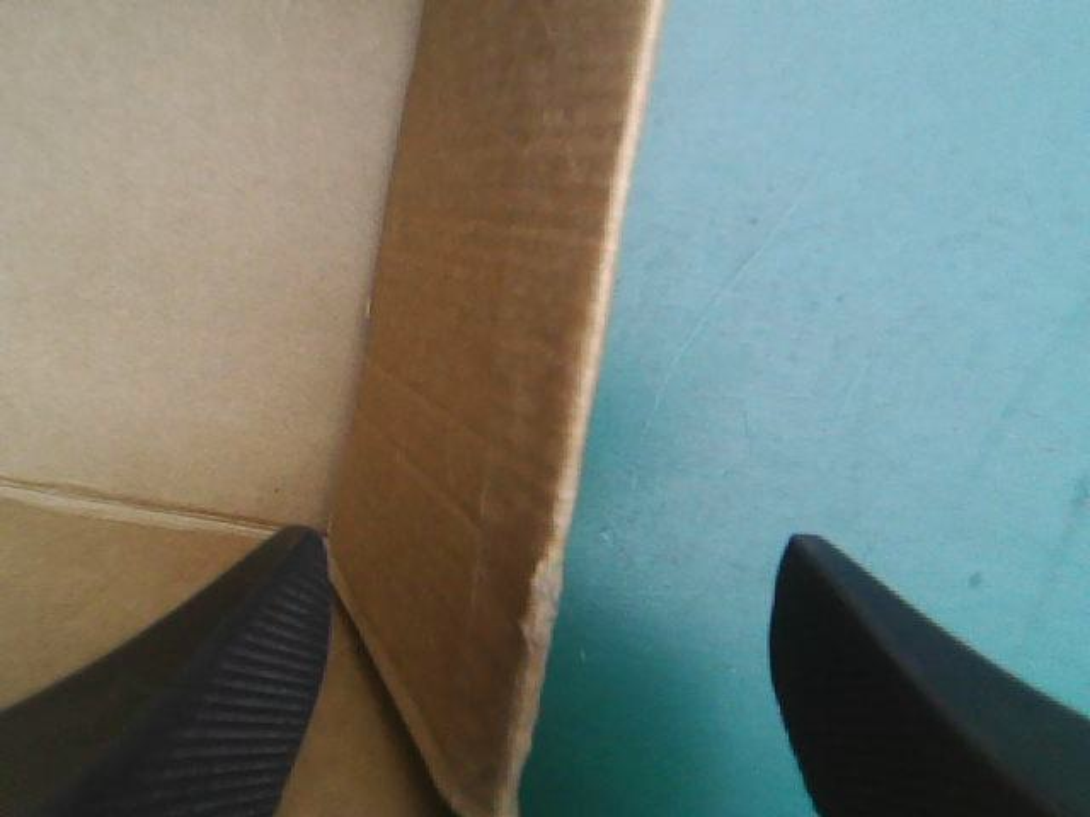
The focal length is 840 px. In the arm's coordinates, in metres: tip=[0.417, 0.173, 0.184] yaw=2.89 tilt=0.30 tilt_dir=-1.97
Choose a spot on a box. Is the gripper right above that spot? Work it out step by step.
Box: at (213, 171)
Going straight down, the gripper lands at: (552, 590)
Gap right in the picture ≈ -0.078 m
Gap up in the picture ≈ 0.072 m
Picture right, in the arm's axes = (cos(yaw), sin(yaw)) = (cos(2.89), sin(2.89)) = (-0.969, 0.249)
Picture up, in the arm's axes = (-sin(yaw), cos(yaw)) = (-0.249, -0.969)
Move = gap right × picture right + gap up × picture up = -0.078 × (-0.969, 0.249) + 0.072 × (-0.249, -0.969) = (0.058, -0.089) m
New position = tip + move = (0.417, 0.173) + (0.058, -0.089) = (0.475, 0.084) m
Length of the move = √(0.058² + (-0.089)²) = 0.106 m
Lined up (within 0.02 m)? 0.106 ≥ 0.02, so no
